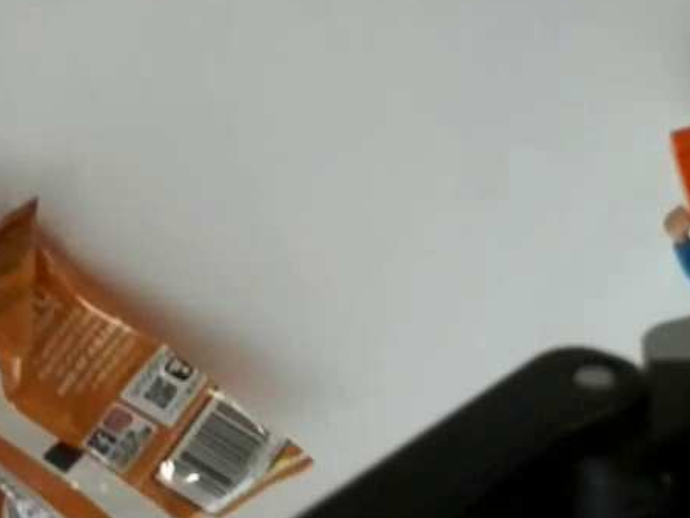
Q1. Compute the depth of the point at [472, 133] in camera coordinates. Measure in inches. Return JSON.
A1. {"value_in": 15.8}

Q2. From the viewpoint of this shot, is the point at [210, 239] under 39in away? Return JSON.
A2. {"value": true}

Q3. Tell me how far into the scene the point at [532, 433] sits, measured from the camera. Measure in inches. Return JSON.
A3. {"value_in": 4.3}

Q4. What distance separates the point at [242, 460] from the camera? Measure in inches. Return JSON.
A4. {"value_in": 17.4}

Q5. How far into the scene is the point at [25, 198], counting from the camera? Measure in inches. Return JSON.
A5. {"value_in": 17.5}

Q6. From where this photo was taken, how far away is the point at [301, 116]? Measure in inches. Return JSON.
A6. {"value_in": 16.2}

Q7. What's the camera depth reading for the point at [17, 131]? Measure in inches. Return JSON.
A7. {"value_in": 17.0}

